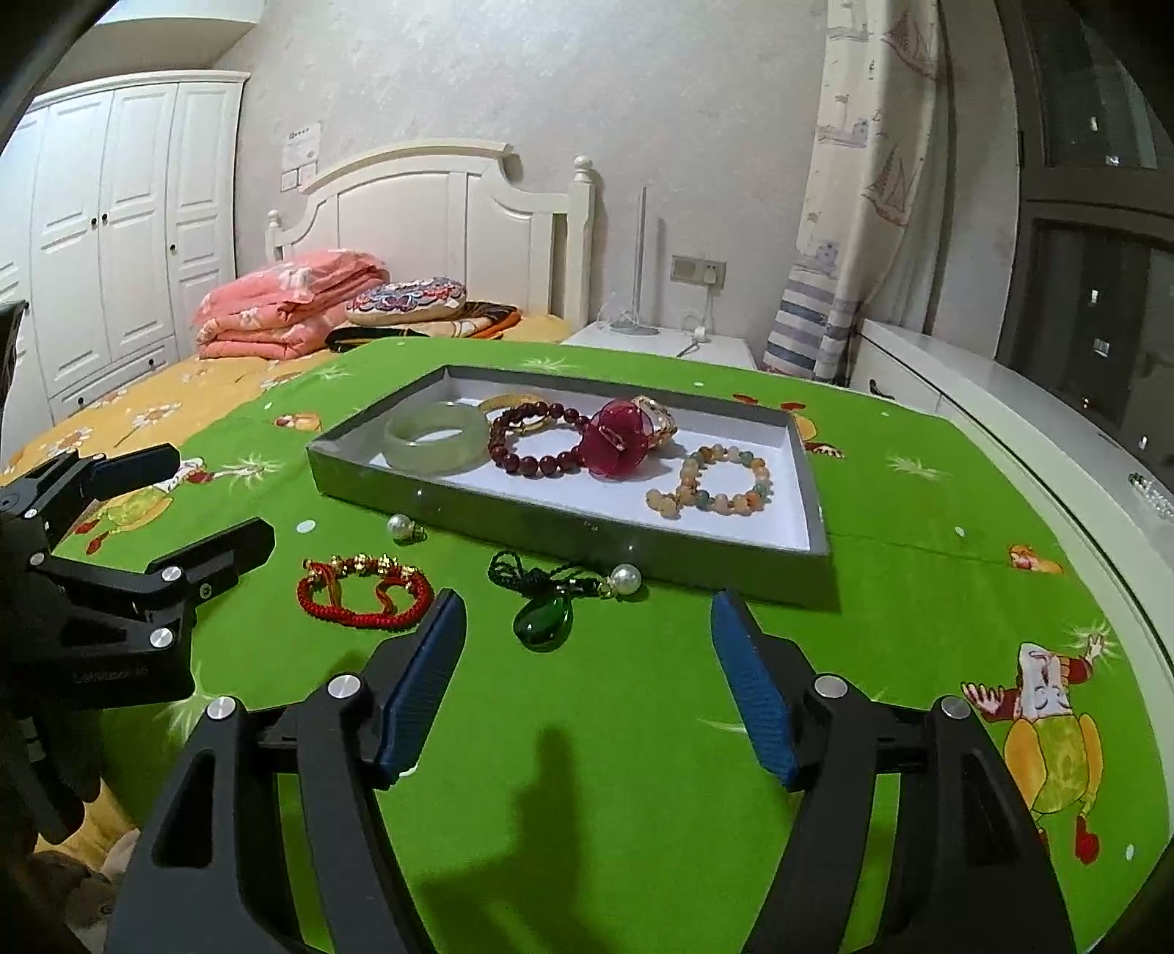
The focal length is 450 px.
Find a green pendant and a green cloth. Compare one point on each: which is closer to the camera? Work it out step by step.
Green pendant: pixel (544, 621), depth ~ 17.8 cm
Green cloth: pixel (588, 800), depth ~ 11.9 cm
Comparison: 11.9 < 17.8
Closer: green cloth
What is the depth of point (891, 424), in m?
0.399
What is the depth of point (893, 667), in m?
0.156
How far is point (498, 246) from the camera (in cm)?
136.4
